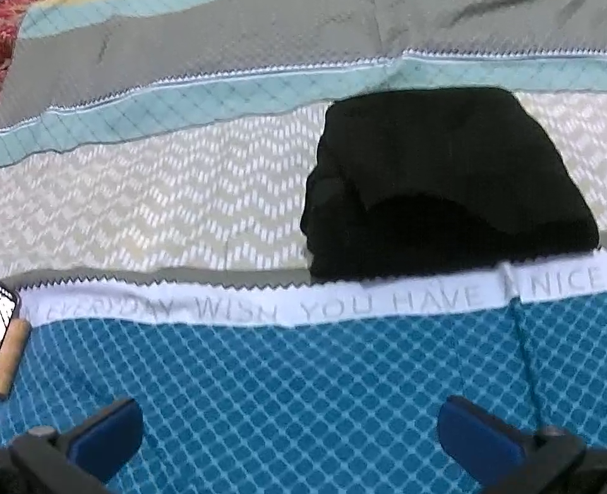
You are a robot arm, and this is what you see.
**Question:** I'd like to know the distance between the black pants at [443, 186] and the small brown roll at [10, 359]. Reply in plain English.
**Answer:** Between the black pants at [443, 186] and the small brown roll at [10, 359], the distance is 364 mm.

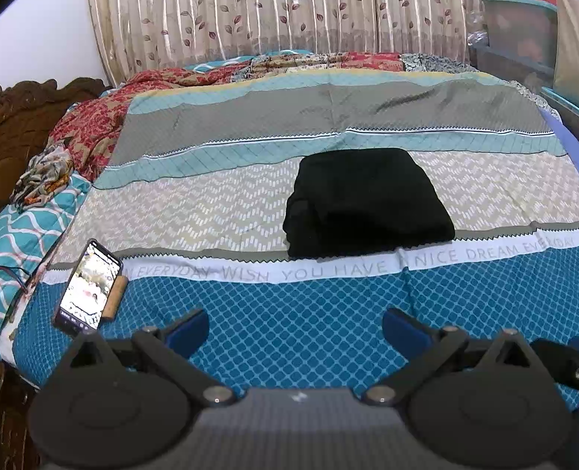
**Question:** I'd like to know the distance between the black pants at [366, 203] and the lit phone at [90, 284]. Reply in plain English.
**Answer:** Between the black pants at [366, 203] and the lit phone at [90, 284], the distance is 391 mm.

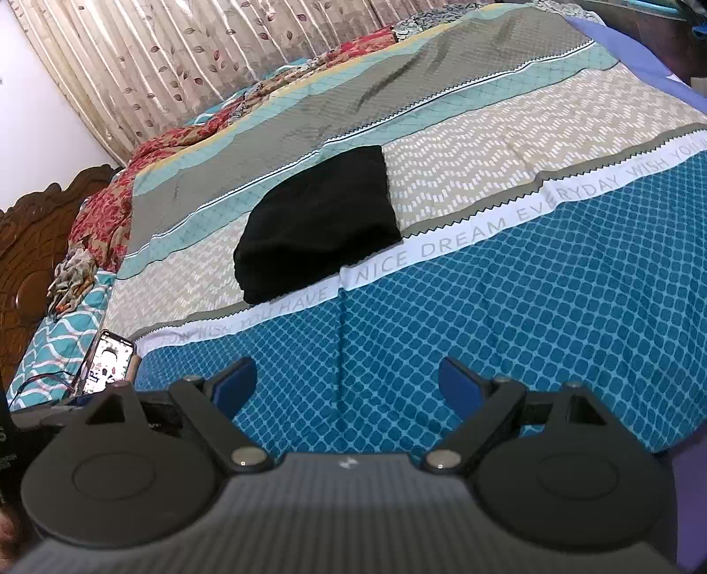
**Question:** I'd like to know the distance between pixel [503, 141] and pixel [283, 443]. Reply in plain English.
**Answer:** Between pixel [503, 141] and pixel [283, 443], the distance is 450 mm.

